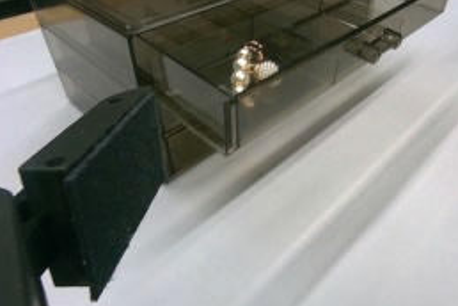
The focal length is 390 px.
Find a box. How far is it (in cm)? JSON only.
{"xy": [233, 16], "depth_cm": 23.7}
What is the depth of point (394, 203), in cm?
24.0
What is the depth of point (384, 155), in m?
0.274
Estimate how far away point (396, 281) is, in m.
0.199
